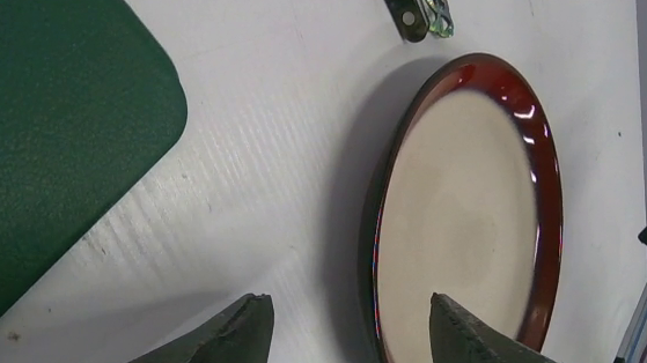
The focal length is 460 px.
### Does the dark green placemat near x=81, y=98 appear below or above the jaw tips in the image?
above

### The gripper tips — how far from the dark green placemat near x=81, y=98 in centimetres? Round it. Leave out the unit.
9

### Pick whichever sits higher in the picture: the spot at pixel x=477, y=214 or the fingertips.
the spot at pixel x=477, y=214

